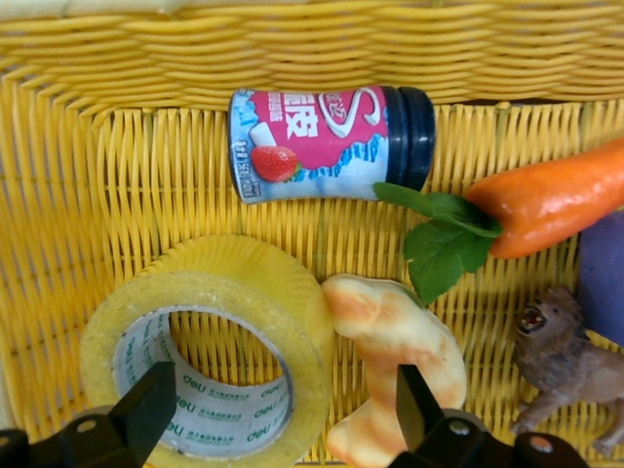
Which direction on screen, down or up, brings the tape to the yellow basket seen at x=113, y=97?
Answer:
up
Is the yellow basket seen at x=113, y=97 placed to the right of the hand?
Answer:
nope
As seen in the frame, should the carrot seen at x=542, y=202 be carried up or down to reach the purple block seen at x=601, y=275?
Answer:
down
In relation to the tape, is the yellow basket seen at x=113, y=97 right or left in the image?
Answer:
left
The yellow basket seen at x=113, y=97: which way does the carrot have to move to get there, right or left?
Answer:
left
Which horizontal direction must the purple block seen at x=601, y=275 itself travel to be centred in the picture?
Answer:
left
